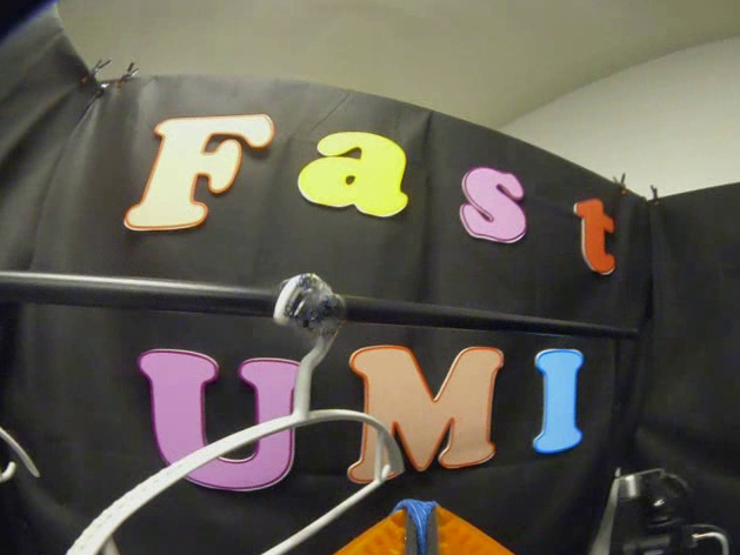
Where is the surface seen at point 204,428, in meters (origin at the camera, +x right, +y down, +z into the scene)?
(-0.286, 0.268, 0.533)

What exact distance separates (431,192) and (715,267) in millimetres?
797

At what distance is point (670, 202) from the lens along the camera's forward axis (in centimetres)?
85.9

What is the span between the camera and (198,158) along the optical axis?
2.145 feet

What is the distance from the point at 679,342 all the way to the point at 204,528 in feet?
3.98

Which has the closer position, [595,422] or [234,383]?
[234,383]

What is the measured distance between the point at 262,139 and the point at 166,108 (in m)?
0.27

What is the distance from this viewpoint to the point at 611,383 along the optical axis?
80.9cm

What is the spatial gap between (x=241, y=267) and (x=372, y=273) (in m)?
0.24

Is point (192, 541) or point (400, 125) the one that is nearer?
point (192, 541)

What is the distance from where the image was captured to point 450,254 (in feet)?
2.44

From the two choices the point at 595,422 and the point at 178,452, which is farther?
the point at 595,422

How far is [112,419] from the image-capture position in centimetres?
48.3

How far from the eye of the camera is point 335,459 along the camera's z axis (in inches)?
23.56

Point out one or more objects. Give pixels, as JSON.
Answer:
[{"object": "garment", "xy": [415, 508]}, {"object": "bare white hanger", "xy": [222, 463]}, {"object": "black rail", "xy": [117, 292]}]

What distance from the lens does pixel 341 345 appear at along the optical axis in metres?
0.65

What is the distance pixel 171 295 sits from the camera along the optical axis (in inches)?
6.51

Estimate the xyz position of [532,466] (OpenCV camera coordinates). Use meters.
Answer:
(0.358, 0.474, 0.680)
